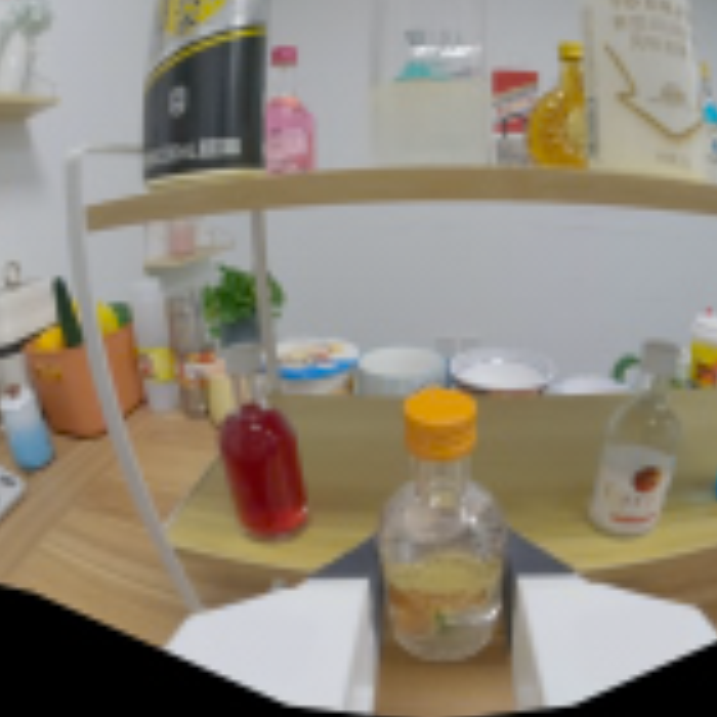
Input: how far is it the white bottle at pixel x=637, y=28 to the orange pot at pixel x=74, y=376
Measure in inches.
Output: Looks like 28.7 in.
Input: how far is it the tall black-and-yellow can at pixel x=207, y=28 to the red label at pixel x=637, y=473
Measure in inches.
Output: Looks like 10.3 in.
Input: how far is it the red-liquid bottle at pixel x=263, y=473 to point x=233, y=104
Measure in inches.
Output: Looks like 6.2 in.
